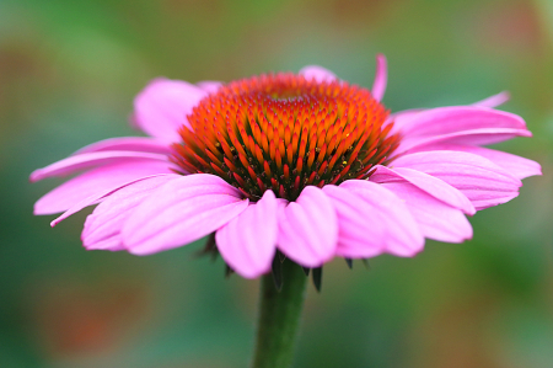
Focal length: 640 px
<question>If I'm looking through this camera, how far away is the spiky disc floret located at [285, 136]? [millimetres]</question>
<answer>101 millimetres.</answer>
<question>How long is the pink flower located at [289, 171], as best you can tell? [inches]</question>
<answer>I'd guess 3.1 inches.</answer>
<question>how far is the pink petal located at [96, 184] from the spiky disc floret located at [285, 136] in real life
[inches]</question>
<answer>They're about 1.4 inches apart.</answer>
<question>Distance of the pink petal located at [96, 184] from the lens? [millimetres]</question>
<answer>Close to 110 millimetres.</answer>
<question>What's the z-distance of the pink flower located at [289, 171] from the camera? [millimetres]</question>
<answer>99 millimetres, roughly.</answer>
